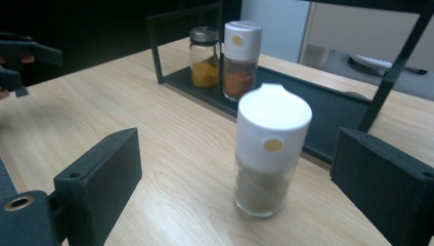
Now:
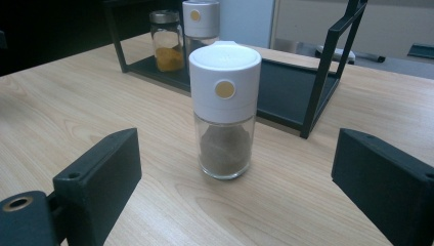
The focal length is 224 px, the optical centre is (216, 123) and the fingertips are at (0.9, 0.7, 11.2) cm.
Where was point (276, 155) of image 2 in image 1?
[311, 193]
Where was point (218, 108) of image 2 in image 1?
[263, 158]
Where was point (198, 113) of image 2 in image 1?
[242, 160]
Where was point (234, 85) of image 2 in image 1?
[283, 143]
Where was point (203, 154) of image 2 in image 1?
[239, 190]
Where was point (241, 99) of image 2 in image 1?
[286, 154]
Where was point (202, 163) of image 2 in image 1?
[236, 197]
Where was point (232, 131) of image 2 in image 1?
[273, 178]
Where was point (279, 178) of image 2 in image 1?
[313, 221]
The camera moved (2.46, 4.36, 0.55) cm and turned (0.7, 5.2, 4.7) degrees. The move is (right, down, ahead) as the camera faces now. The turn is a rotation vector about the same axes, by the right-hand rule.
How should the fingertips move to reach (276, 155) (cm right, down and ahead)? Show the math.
Match in image 1: (311, 193)
Lens distortion: small
Without the rotation = (311, 193) rotated by (-0.7, -5.2, -4.7) degrees = (293, 187)
Disparity in y = 187 - 155 = 32 px
Pixels from centre = 187 - 123 = 64 px
Depth = (focal length * move down - pixels from centre * move ahead) / disparity = (224 * 4.36 - 64 * 0.55) / 32 = (976.64 - 35.2) / 32 = 941.44 / 32 = 29.4 cm
Right of the camera = (x - centre x) * depth / focal length = (276 - 216) * 29.4 / 224 = 7.9 cm
Down from the camera = (y - centre y) * depth / focal length = (155 - 123) * 29.4 / 224 = 4.2 cm
From the fingertips = (right, down, depth) - fingertips = (7.9, 4.2, 29.4) - (0.9, 0.7, 11.2) = (7.0, 3.5, 18.2) cm
Would closing now pinch that exact spot? no
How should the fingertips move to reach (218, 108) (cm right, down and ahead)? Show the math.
Match in image 1: (263, 158)
Lens distortion: small
Without the rotation = (263, 158) rotated by (-0.7, -5.2, -4.7) degrees = (245, 157)
Disparity in y = 157 - 108 = 49 px
Pixels from centre = 157 - 123 = 34 px
Depth = (focal length * move down - pixels from centre * move ahead) / disparity = (224 * 4.36 - 34 * 0.55) / 49 = (976.64 - 18.7) / 49 = 957.94 / 49 = 19.5 cm
Right of the camera = (x - centre x) * depth / focal length = (218 - 216) * 19.5 / 224 = 0.2 cm
Down from the camera = (y - centre y) * depth / focal length = (108 - 123) * 19.5 / 224 = -1.3 cm
From the fingertips = (right, down, depth) - fingertips = (0.2, -1.3, 19.5) - (0.9, 0.7, 11.2) = (-0.7, -2.0, 8.3) cm
Would closing now pinch that exact spot? no
